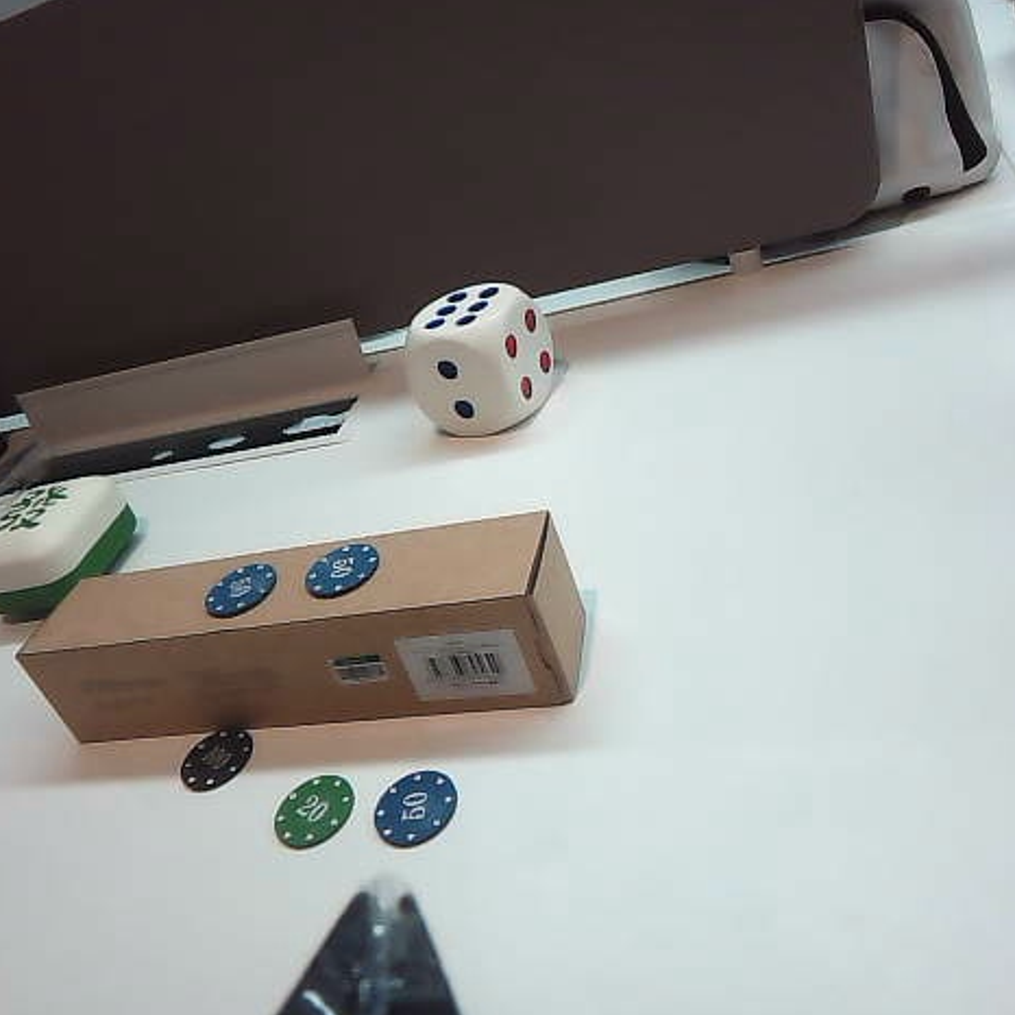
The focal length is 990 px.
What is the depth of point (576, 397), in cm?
70.8
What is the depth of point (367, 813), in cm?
44.8
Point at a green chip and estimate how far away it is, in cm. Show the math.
Pixel: (316, 809)
Edges: (281, 841), (348, 782)
Apparent span = √((348 - 281)² + (841 - 782)²) = 89 px
Physical span ≈ 3.9 cm
Distance from the camera = focal length × physical span / apparent span = 990 × 3.9 / 89 = 43.4 cm
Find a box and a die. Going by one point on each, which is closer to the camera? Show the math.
Box: at (467, 621), depth ≈ 44.7 cm
Die: at (480, 356), depth ≈ 66.3 cm
Depths: 44.7 < 66.3
Closer to the camera: box
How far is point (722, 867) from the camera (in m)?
0.370
